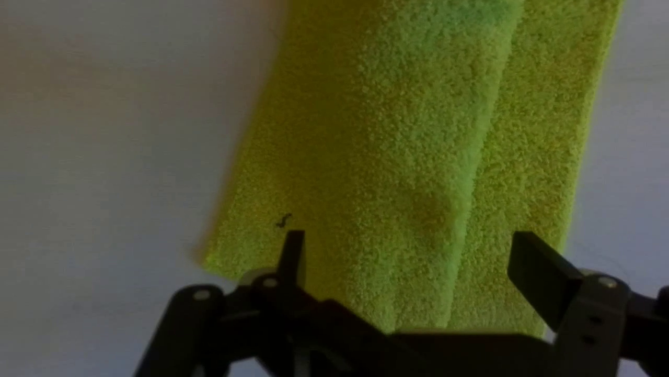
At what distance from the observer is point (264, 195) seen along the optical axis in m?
0.198

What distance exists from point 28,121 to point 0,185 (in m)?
0.044

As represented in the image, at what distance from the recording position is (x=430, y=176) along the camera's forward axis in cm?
17.9

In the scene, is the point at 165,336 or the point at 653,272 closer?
the point at 165,336

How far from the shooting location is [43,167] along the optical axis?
20.7cm

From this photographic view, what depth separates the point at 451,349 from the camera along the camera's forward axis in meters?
0.090

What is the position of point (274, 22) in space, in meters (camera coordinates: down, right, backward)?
(-0.078, -0.029, -0.178)

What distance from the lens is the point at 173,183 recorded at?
0.659ft

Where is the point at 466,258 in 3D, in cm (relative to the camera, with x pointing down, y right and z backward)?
(3.4, 6.6, -19.3)

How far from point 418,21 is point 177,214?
0.153 metres

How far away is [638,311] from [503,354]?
0.174ft

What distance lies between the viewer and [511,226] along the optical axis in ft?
0.620

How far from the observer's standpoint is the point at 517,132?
0.181m

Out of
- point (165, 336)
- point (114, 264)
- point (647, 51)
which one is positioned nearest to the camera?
point (165, 336)

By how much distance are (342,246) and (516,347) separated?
0.107 meters

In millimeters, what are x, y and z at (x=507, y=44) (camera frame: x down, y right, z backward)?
(-66, 77, -172)

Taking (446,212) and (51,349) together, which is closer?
(446,212)

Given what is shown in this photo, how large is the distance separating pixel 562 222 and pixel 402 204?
0.261 ft

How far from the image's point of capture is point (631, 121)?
17.8cm

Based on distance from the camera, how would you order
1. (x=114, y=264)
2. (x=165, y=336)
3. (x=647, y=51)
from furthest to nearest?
(x=114, y=264)
(x=647, y=51)
(x=165, y=336)

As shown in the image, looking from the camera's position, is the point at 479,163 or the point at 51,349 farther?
the point at 51,349

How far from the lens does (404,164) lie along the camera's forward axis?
178mm

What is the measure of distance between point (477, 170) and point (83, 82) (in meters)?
0.200
